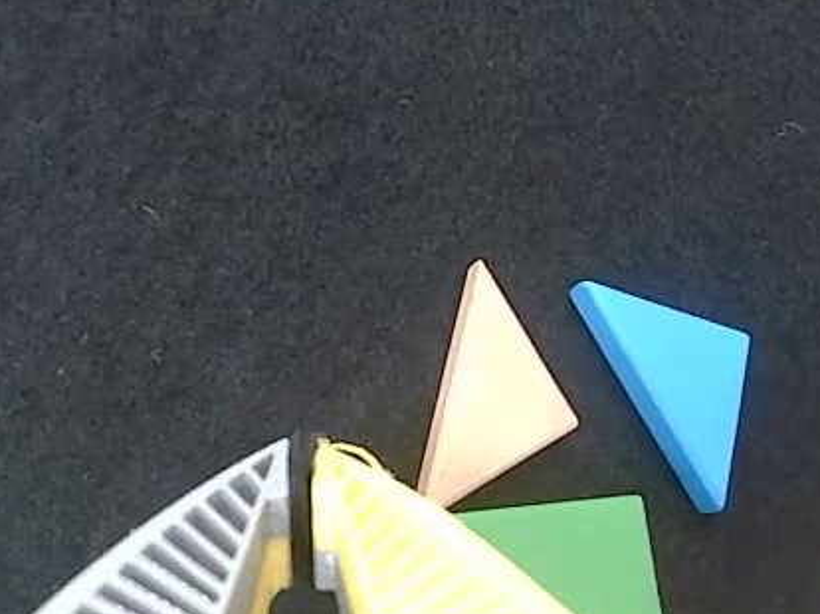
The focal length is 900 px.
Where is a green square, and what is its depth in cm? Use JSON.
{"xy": [581, 547], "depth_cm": 15.3}
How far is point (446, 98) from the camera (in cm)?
17.8
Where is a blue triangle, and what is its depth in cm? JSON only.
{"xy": [678, 363], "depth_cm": 16.4}
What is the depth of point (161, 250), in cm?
16.2
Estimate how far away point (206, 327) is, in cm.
16.0
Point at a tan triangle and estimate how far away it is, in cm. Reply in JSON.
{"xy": [502, 409], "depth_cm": 15.7}
